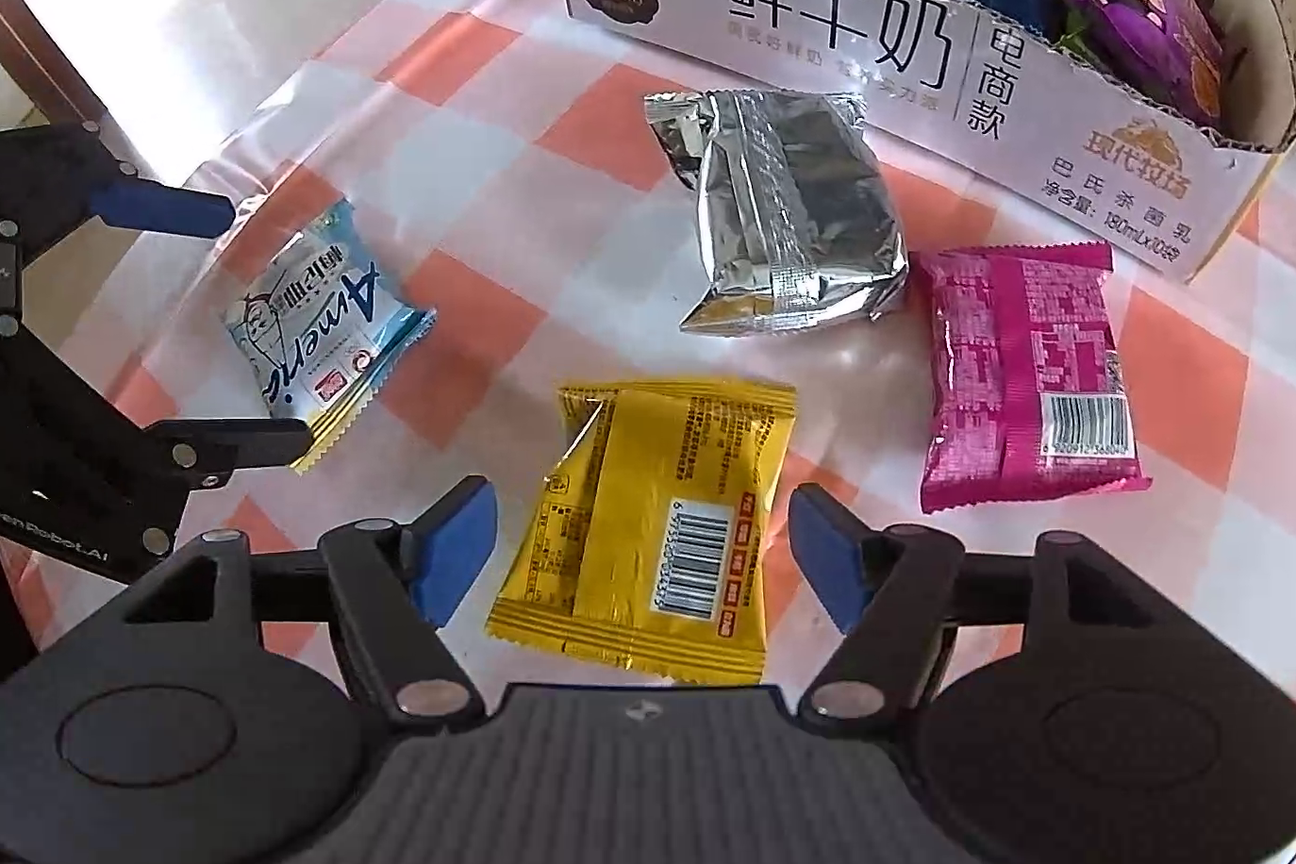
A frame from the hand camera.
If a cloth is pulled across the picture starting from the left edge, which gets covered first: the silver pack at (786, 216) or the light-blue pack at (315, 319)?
the light-blue pack
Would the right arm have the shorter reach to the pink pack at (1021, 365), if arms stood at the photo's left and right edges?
yes
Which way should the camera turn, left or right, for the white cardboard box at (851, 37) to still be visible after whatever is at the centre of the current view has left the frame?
right
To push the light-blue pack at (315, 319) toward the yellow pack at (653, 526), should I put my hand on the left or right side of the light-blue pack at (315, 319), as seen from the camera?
left
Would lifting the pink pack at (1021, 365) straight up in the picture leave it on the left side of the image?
no
